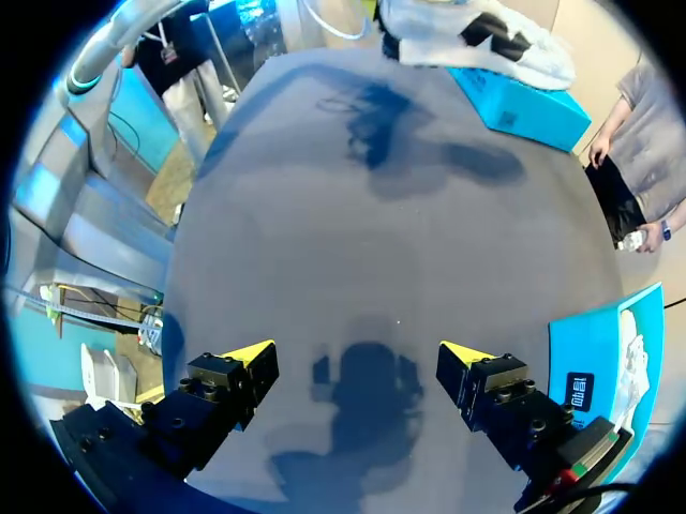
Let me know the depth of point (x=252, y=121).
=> The camera is separated from point (x=252, y=121) by 41.5 centimetres.
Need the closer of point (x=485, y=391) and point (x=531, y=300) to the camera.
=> Between point (x=485, y=391) and point (x=531, y=300), the lens is nearest to point (x=485, y=391).
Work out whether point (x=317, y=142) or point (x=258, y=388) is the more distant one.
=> As for point (x=317, y=142) and point (x=258, y=388), the farther away is point (x=317, y=142).
